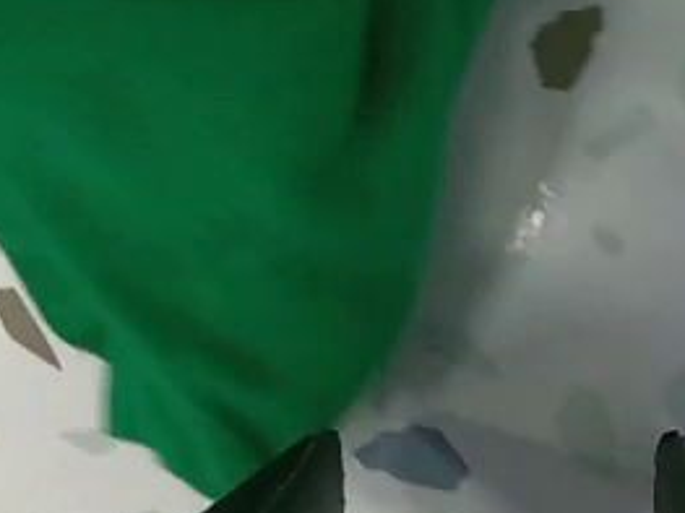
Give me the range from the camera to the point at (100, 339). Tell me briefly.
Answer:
Depth: 7.1 in.
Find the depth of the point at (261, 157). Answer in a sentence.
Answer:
The point at (261, 157) sits about 5.2 in away.
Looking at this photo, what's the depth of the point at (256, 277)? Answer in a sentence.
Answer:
That's 5.7 in.
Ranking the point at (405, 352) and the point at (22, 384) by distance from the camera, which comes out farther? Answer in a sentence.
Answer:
It's the point at (22, 384).
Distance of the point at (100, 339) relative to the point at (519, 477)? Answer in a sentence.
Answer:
I'd say 3.0 in.
